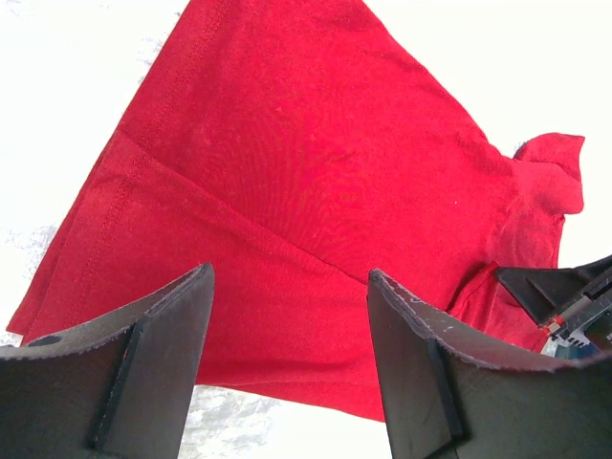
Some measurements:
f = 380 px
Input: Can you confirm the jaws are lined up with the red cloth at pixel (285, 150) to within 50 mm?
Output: no
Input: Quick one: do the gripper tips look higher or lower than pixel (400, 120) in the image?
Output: lower
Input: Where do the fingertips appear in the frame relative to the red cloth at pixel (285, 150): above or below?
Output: below
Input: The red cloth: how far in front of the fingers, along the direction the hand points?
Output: approx. 166 mm
